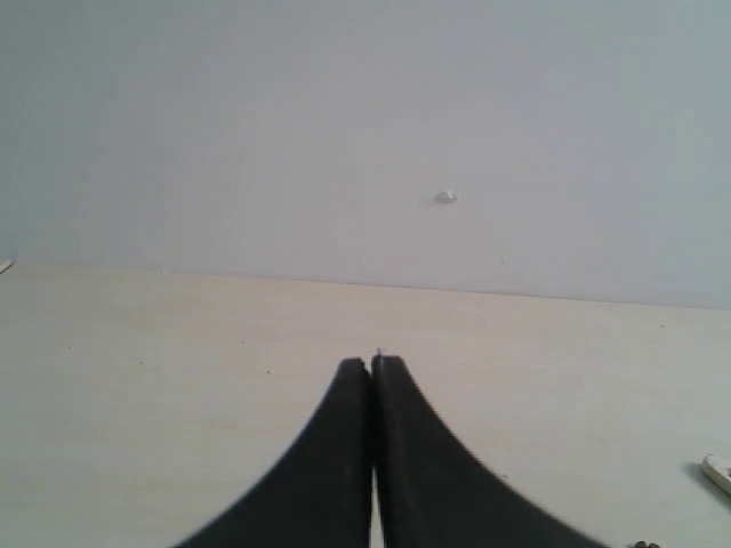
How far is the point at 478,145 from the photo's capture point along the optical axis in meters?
0.64

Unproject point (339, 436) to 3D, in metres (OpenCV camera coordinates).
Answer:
(-0.004, 0.028, 0.084)

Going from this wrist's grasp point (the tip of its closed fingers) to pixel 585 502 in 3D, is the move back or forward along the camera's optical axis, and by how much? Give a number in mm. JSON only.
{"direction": "forward", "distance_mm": 284}

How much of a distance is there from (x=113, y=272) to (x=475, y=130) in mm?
461

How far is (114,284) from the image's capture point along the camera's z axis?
656 millimetres

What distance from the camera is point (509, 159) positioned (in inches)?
25.52

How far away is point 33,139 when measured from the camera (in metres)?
0.63

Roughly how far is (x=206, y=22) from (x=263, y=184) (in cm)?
18.0

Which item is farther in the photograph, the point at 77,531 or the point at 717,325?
the point at 717,325

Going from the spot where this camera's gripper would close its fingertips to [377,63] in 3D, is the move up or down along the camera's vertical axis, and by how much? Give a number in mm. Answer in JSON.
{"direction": "up", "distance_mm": 229}

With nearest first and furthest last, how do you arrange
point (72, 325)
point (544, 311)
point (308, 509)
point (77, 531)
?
point (308, 509)
point (77, 531)
point (72, 325)
point (544, 311)

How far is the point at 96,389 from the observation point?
18.64 inches

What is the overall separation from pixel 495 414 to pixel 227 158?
397mm

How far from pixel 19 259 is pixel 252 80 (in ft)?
1.20

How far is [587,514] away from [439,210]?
1.207 feet

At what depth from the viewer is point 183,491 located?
38.0 cm

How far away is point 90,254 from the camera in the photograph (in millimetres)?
690

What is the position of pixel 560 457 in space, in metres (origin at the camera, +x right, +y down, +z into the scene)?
(0.155, 0.164, 0.446)

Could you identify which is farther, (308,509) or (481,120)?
(481,120)

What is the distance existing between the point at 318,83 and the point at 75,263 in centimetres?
37.1

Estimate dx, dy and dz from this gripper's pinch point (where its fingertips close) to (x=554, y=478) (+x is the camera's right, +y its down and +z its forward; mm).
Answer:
(141, 140, 303)

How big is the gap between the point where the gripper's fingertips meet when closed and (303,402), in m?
0.38

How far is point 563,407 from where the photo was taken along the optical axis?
1.670 feet

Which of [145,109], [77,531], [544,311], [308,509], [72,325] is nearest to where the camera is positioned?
[308,509]

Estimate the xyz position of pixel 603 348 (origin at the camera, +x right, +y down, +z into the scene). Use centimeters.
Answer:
(26.2, 10.9, 61.7)

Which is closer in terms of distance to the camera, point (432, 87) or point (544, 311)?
point (432, 87)

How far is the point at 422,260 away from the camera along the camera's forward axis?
702 millimetres
